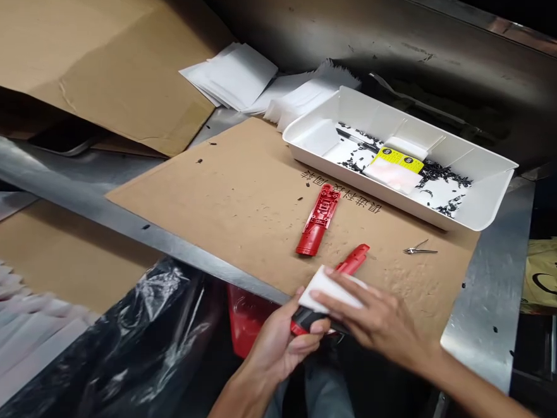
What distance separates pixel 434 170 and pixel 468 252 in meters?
0.221

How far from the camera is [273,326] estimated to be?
247mm

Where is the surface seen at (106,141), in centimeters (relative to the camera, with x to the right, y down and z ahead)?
(-27.1, -15.3, 44.9)

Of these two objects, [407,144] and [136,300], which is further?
[136,300]

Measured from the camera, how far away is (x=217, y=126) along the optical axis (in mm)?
545

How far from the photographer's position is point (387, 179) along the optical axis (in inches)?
12.96

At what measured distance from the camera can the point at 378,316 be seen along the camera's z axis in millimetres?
203

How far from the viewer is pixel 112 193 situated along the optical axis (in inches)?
15.79

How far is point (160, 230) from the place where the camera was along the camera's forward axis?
375 millimetres

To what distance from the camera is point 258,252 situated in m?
0.338

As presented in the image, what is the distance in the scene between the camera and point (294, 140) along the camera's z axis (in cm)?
34.2

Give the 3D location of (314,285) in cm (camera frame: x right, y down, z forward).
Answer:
(4.5, 12.2, 25.4)

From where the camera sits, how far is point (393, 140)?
0.360 metres

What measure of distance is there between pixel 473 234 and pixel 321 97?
43.9 centimetres

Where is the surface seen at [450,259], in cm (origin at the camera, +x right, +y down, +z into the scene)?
(28.9, 11.8, 28.8)

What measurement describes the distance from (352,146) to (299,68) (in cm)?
37.1

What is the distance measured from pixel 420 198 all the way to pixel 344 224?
170 millimetres

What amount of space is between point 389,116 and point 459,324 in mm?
474

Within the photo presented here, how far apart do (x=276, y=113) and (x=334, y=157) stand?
150 millimetres
